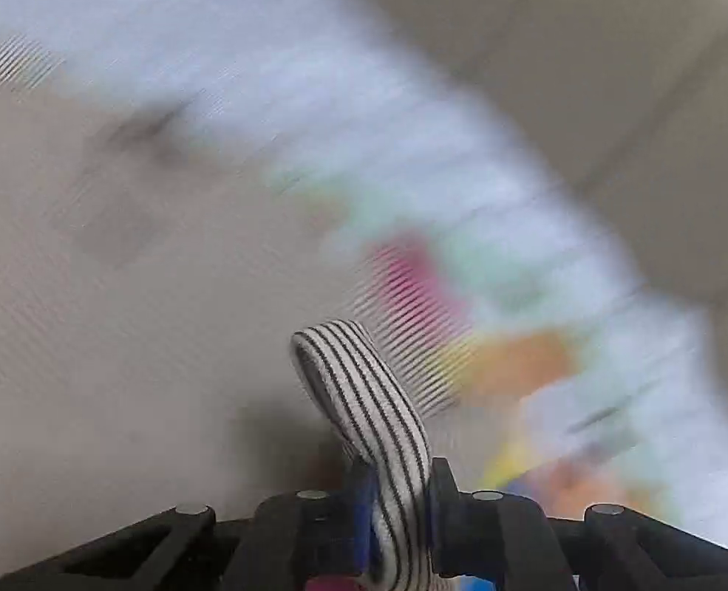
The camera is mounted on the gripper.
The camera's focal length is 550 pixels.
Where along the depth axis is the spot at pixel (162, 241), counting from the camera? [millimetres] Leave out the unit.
282
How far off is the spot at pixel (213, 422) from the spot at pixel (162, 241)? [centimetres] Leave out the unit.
10.7
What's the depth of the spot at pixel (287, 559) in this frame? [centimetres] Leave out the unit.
7.1
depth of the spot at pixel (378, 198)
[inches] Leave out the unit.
16.3
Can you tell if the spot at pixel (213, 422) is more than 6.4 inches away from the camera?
yes
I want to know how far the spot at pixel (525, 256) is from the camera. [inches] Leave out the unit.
17.8
